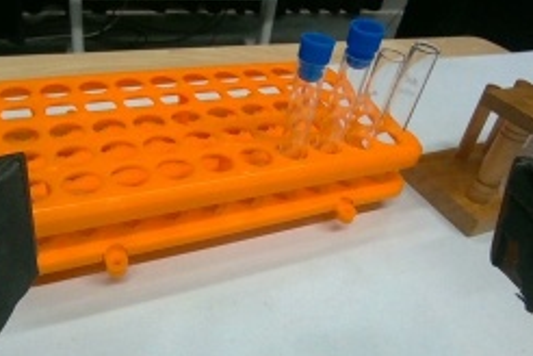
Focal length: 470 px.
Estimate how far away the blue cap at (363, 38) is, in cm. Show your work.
True size ≈ 2.2 cm
Edges: (353, 65), (371, 20)
Size in pixels = √((371 - 353)² + (65 - 20)²) = 48 px
Distance = focal length · true size / size in pixels = 470 · 2.2 / 48 = 21.5 cm
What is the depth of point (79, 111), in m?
0.267
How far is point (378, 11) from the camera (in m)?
2.696
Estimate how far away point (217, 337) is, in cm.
21.6
